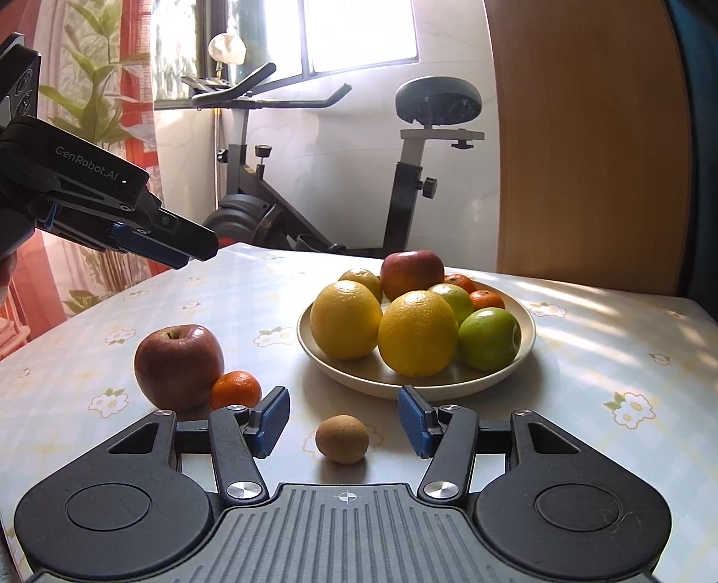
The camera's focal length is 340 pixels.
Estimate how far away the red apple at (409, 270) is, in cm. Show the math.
Physical size: about 5.9 cm
Opposite edges: (380, 281), (441, 260)
Size in pixels = sqrt((441 - 380)^2 + (281 - 260)^2) = 65 px
Depth = focal length * physical size / size in pixels = 340 * 5.9 / 65 = 30.9 cm
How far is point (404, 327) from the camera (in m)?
0.215
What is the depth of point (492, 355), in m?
0.210
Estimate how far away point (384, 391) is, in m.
0.200
